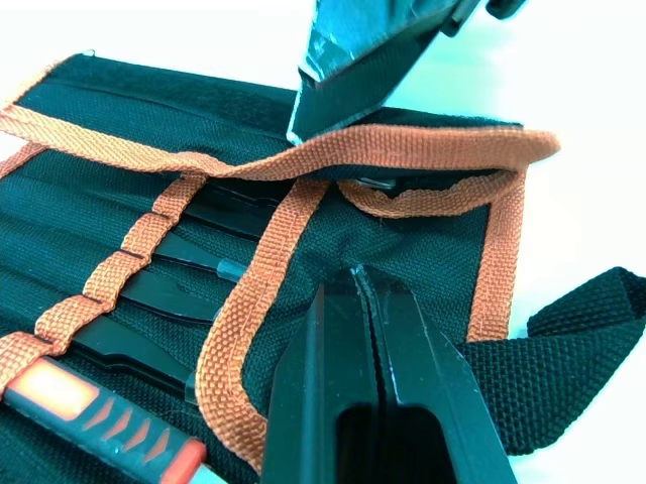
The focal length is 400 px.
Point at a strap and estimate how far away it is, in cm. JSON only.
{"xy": [576, 343], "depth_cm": 8.0}
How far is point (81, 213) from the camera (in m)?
0.12
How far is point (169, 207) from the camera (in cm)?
11.6
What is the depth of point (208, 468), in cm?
7.3
